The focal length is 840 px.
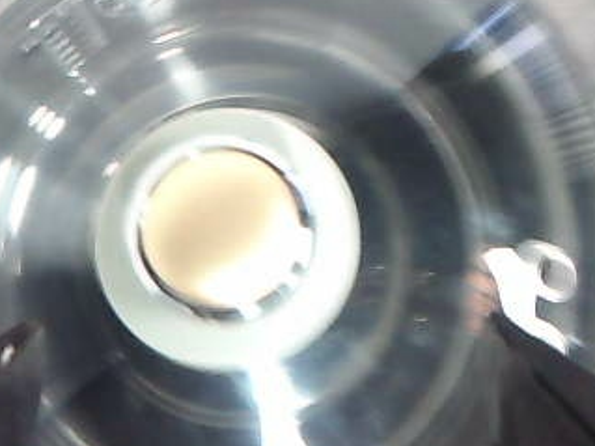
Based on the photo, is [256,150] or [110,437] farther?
[110,437]

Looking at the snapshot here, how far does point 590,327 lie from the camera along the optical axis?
0.266m

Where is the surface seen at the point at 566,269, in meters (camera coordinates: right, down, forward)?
(0.083, 0.014, 0.270)

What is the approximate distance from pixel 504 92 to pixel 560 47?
26mm

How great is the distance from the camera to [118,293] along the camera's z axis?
0.228 meters

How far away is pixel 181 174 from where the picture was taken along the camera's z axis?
0.206 metres

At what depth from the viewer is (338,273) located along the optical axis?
0.752ft

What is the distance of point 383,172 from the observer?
1.200 ft

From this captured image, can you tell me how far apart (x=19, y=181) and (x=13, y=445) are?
0.734 ft

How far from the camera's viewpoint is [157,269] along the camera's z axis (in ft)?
0.670

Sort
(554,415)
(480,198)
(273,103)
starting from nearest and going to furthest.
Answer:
(554,415)
(480,198)
(273,103)

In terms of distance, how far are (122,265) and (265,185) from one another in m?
0.048

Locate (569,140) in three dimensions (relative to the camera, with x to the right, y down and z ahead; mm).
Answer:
(86, -26, 270)

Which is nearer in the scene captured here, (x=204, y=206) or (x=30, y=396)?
(x=30, y=396)

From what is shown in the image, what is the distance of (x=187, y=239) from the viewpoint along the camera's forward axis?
0.204 meters

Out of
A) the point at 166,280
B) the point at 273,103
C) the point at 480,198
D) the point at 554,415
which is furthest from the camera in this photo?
the point at 273,103

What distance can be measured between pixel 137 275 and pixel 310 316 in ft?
0.154

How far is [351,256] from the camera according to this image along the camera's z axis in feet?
0.767

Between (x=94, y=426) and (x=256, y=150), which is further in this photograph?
(x=94, y=426)

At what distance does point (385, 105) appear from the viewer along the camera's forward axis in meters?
0.358

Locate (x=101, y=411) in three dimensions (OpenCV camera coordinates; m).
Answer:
(-0.078, 0.074, 0.344)

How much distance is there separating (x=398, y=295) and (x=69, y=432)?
0.142 m

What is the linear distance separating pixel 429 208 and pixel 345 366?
2.99 inches
